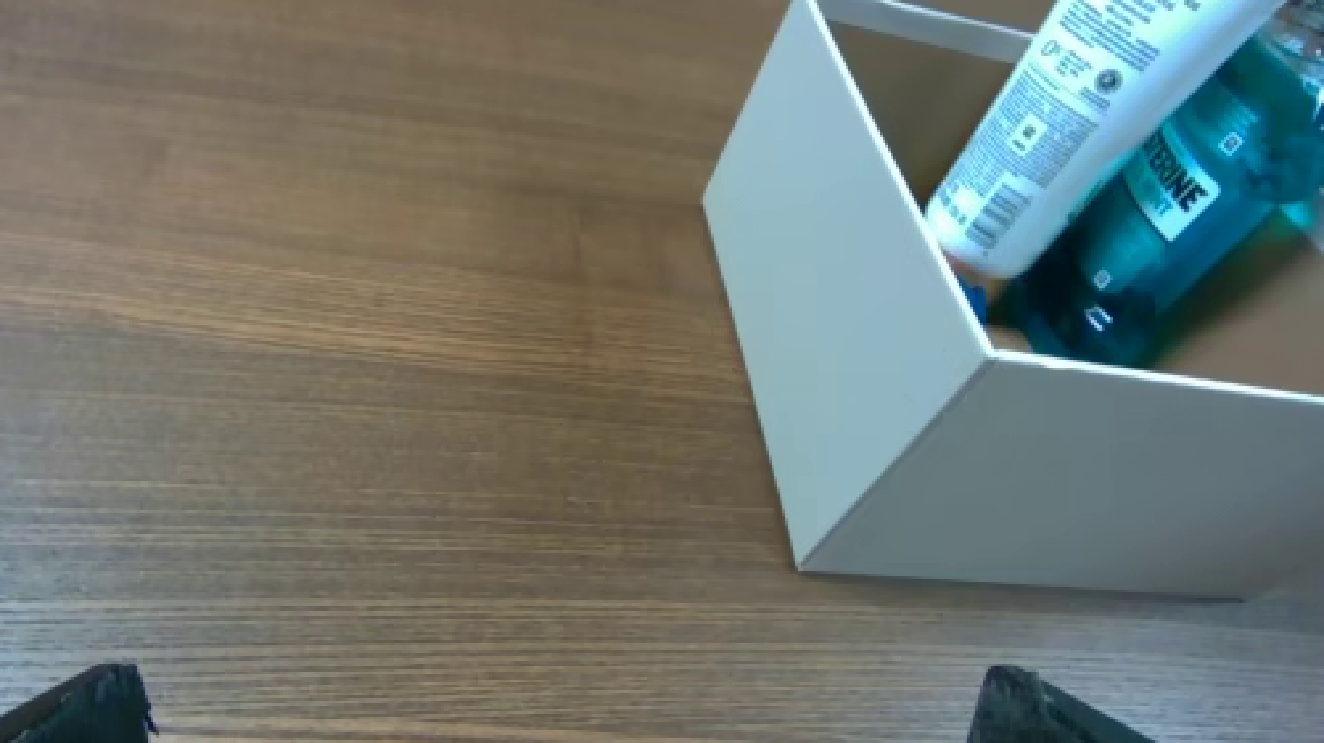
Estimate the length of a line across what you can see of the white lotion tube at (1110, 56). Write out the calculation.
Actual size ≈ 5.4 cm
Edges: (1058, 5), (1170, 114)
Size in the image = √((1170 − 1058)² + (114 − 5)²) = 156 px
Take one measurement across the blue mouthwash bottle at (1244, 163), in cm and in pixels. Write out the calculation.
Actual size ≈ 4.6 cm
Edges: (1185, 104), (1284, 203)
Size in the image = √((1284 − 1185)² + (203 − 104)²) = 140 px
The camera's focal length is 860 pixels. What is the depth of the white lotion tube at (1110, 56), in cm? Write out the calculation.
Depth = focal length × actual size ÷ size in the image = 860 × 5.4 ÷ 156 = 29.8 cm
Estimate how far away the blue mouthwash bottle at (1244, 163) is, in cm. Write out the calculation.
Depth = focal length × actual size ÷ size in the image = 860 × 4.6 ÷ 140 = 28.3 cm
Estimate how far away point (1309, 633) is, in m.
0.31
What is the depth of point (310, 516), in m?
0.24
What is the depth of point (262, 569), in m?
0.23
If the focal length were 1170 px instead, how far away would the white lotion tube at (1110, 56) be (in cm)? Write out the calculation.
Depth = focal length × actual size ÷ size in the image = 1170 × 5.4 ÷ 156 = 40.5 cm
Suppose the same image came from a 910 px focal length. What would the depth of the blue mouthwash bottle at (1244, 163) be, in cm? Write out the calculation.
Depth = focal length × actual size ÷ size in the image = 910 × 4.6 ÷ 140 = 29.9 cm
